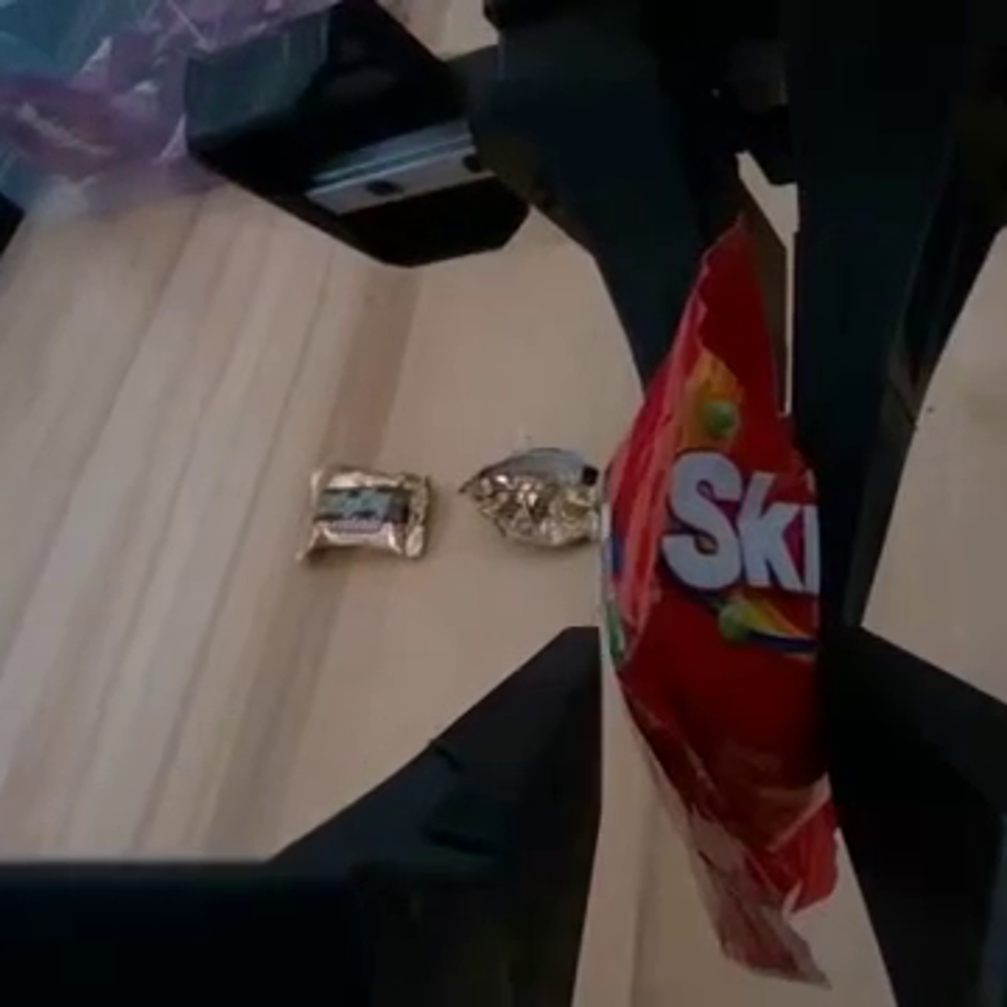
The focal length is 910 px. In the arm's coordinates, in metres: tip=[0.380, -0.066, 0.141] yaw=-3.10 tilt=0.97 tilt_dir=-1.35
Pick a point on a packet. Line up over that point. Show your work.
Packet: pixel (714, 586)
Going straight down, the gripper lands at: (699, 669)
Gap right in the image ≈ 0.005 m
Gap up in the image ≈ -0.002 m
Image right, in the arm's axes = (cos(yaw), sin(yaw)) = (cos(-3.10), sin(-3.10)) = (-0.999, -0.042)
Image up, in the arm's axes = (-sin(yaw), cos(yaw)) = (0.042, -0.999)
Move = gap right × image right + gap up × image up = 0.005 × (-0.999, -0.042) + (-0.002) × (0.042, -0.999) = (-0.005, 0.002) m
Target = tip + move = (0.380, -0.066) + (-0.005, 0.002) = (0.375, -0.064) m
Distance to move = √((-0.005)² + 0.002²) = 0.005 m
Lined up already (within 0.02 m)? 0.005 < 0.02, so yes
